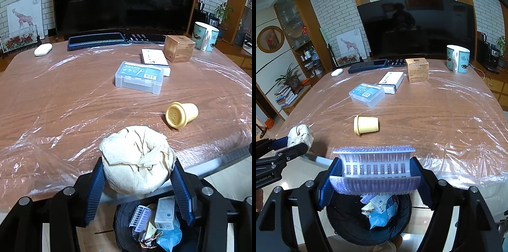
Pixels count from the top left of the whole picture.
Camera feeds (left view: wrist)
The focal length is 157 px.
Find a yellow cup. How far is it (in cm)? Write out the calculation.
Pixel: (180, 114)
Opposite edges: (173, 102), (188, 123)
Size in pixels = sqrt((188 - 173)^2 + (123 - 102)^2) = 26 px
Actual size: about 3.5 cm
Distance = focal length * actual size / size in pixels = 157 * 3.5 / 26 = 21.1 cm
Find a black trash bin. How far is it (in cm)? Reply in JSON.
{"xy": [128, 248], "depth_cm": 23.8}
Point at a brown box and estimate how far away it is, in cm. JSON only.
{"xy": [179, 48], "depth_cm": 31.8}
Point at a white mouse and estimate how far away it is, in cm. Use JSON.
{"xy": [42, 49], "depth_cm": 33.7}
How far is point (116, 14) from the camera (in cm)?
106.3
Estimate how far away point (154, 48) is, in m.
0.395
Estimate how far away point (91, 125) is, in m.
0.210
